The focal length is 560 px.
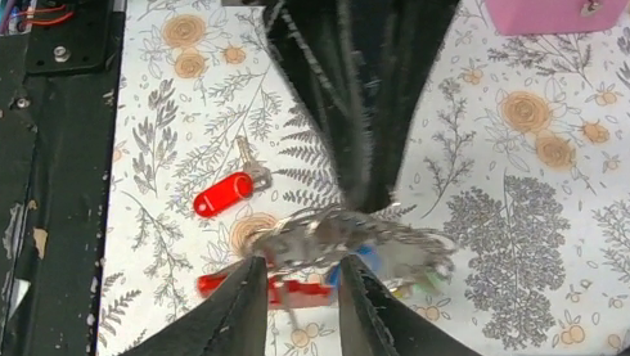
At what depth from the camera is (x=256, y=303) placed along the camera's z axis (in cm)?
11.9

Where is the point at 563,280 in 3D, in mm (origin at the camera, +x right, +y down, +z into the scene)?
(173, 72, 386)

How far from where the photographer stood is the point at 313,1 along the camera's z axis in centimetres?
19.5

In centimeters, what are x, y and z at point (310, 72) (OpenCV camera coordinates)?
(-0.2, -4.0, 21.2)

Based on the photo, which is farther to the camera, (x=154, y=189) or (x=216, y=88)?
(x=216, y=88)

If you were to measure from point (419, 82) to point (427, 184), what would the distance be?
0.244 metres

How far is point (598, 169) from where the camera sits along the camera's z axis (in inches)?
16.83

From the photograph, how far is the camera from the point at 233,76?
1.568ft

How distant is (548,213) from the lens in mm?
411

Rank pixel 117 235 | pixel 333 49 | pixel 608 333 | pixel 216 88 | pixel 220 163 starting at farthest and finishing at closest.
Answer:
pixel 216 88, pixel 220 163, pixel 117 235, pixel 608 333, pixel 333 49

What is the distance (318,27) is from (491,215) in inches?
10.24

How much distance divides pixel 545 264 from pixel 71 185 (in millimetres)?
360

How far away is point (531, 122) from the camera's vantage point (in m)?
0.449

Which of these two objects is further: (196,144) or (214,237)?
(196,144)

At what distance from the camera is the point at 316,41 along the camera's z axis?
0.662 feet

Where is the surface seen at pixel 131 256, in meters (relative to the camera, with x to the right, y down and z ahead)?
(-0.134, 0.058, 0.403)

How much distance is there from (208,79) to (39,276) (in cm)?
20.8

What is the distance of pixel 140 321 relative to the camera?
0.379 m

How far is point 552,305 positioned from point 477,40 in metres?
0.236

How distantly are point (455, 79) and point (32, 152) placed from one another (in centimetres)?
35.2

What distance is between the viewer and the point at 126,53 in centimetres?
49.4

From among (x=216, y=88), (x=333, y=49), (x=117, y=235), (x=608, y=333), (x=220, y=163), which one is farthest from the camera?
(x=216, y=88)

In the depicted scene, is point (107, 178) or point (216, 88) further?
point (216, 88)
